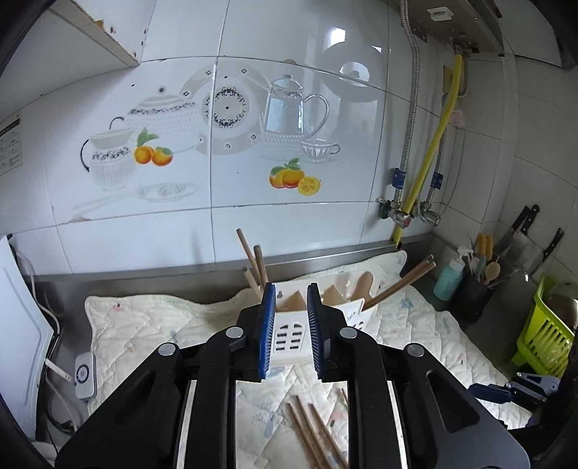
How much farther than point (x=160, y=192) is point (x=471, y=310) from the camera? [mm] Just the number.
121
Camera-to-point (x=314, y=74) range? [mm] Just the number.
308
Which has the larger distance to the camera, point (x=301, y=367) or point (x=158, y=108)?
point (x=301, y=367)
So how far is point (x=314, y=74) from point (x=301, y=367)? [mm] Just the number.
503
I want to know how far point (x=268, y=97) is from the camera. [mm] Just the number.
305
